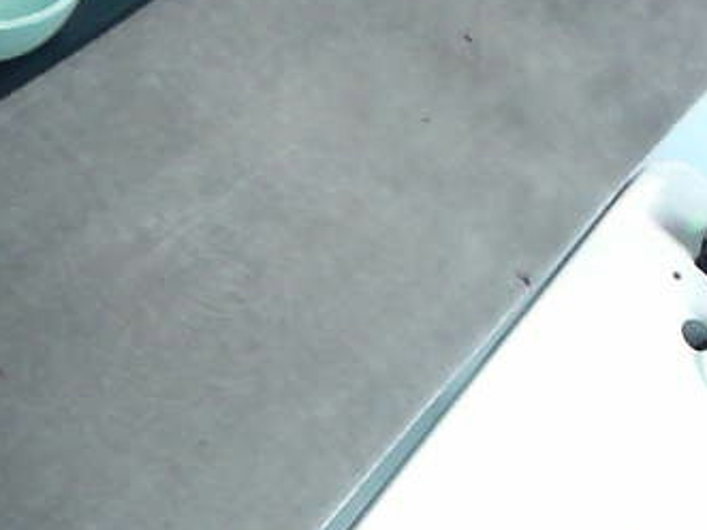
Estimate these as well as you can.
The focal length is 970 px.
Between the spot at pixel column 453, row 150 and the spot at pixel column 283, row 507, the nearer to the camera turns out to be the spot at pixel column 283, row 507.
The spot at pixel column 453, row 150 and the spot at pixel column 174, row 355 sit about 21.2 cm from each other.
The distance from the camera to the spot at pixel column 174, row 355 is 43.3 cm.
